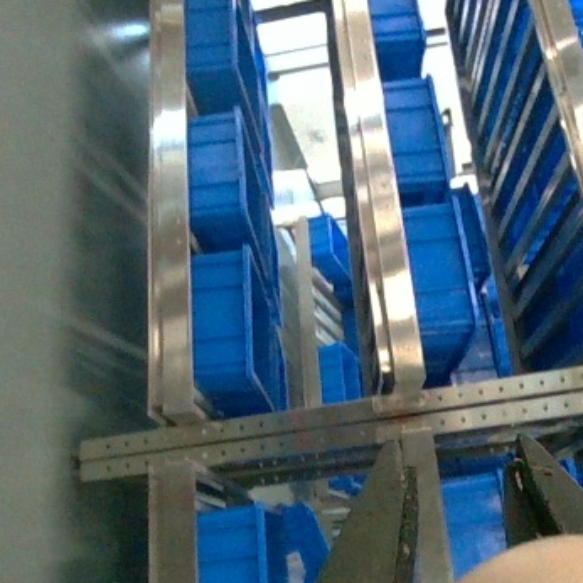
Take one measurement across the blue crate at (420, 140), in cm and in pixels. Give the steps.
Actual span ≈ 14.3 cm
Opposite edges: (390, 146), (444, 137)
Span in pixels = sqrt((444 - 390)^2 + (146 - 137)^2) = 55 px
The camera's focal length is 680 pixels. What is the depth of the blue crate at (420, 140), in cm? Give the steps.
Distance from the camera = focal length * actual span / span in pixels = 680 * 14.3 / 55 = 176.8 cm
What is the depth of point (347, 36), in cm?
187.0
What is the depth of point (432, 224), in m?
1.711
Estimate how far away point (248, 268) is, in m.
1.724
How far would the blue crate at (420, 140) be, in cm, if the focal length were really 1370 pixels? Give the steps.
Distance from the camera = focal length * actual span / span in pixels = 1370 * 14.3 / 55 = 356.2 cm
